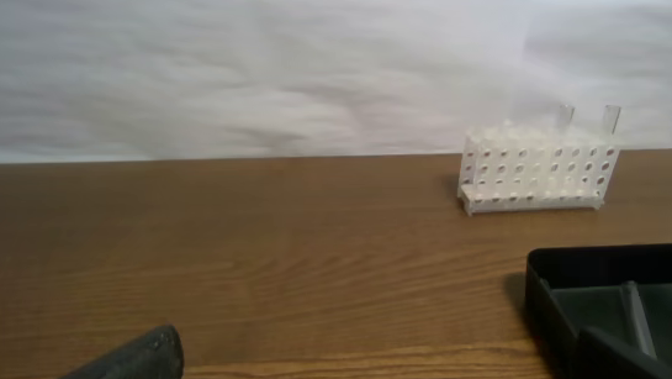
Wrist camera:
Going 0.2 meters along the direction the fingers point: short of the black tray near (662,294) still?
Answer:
Yes
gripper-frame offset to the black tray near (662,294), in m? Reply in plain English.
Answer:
The hand-frame displacement from the fingertips to the black tray near (662,294) is 0.254 meters to the right, 0.166 meters down and 0.238 meters forward.
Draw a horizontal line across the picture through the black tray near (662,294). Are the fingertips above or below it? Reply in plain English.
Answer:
In the picture, the fingertips are below the black tray near (662,294).
